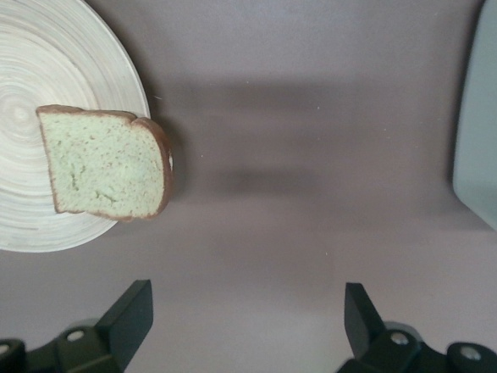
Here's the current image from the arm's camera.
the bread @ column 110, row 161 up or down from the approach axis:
up
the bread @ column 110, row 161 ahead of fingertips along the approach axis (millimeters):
178
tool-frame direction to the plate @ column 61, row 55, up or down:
up
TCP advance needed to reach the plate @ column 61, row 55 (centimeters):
18.3
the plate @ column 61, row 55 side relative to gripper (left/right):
left
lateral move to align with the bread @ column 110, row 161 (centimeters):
left by 15.4
